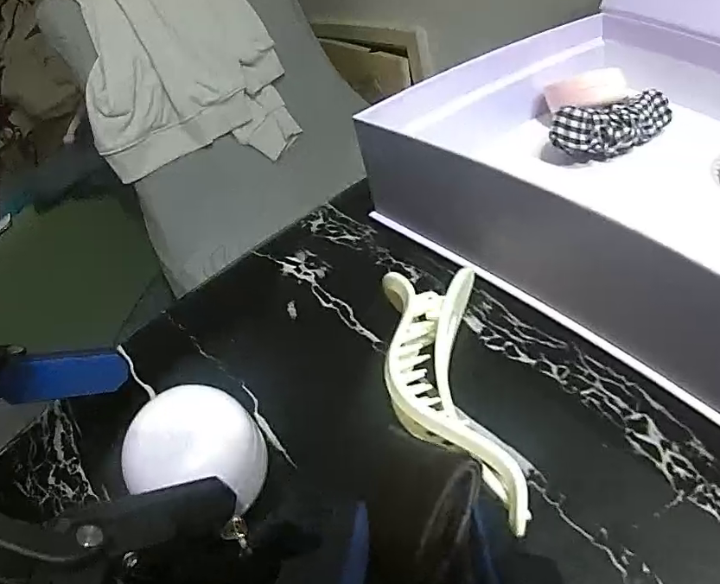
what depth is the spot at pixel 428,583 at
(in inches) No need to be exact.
Around 5 in.
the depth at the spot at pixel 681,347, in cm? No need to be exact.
Around 15 cm.
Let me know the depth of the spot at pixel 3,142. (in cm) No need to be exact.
Around 178 cm.
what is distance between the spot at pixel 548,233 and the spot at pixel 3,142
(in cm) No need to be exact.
Around 231 cm.
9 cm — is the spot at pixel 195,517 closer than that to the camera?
No.
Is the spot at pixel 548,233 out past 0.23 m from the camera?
No.
